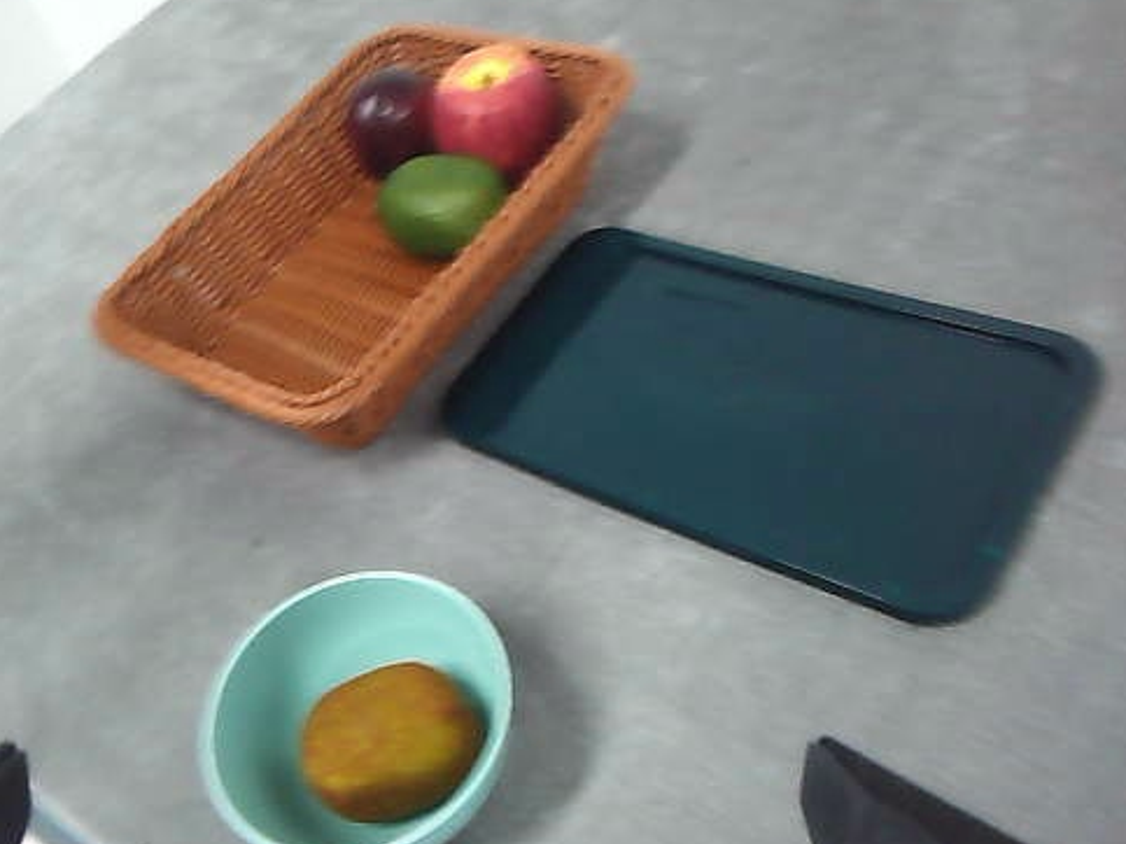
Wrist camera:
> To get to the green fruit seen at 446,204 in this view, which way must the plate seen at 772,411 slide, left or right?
left
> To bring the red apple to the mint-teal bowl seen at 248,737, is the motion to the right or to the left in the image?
left
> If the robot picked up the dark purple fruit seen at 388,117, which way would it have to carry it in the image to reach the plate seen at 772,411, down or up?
down
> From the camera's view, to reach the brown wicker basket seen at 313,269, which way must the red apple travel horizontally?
left
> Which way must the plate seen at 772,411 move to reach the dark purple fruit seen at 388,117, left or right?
left
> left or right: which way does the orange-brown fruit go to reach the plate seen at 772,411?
right
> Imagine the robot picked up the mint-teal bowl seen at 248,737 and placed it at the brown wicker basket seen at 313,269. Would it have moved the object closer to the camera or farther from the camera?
farther
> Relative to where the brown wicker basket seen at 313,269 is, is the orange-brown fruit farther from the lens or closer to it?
closer
